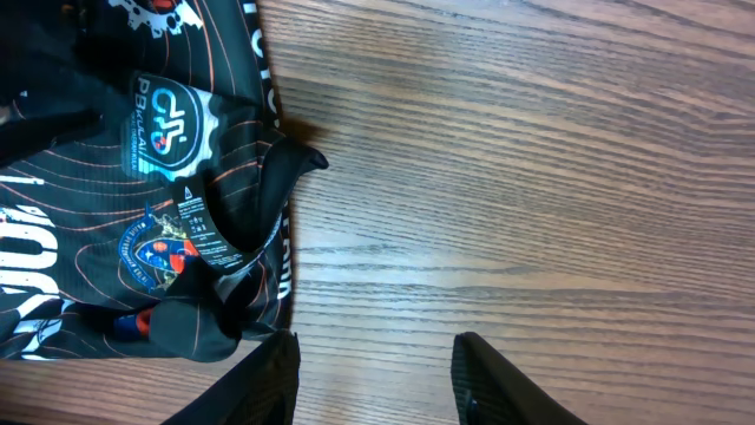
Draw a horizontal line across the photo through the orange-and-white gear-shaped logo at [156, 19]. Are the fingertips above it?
no
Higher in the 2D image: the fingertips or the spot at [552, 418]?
the fingertips
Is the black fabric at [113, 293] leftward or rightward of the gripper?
left
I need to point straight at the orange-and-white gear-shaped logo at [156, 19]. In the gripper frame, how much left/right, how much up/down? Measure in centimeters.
left 9.0 centimeters / up 7.8 centimeters
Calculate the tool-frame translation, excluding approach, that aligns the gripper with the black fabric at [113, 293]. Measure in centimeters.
left 13.6 centimeters / down 5.0 centimeters
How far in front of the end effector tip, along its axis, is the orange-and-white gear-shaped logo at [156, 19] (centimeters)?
10.1 centimeters
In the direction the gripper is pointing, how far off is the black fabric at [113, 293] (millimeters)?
89 millimeters
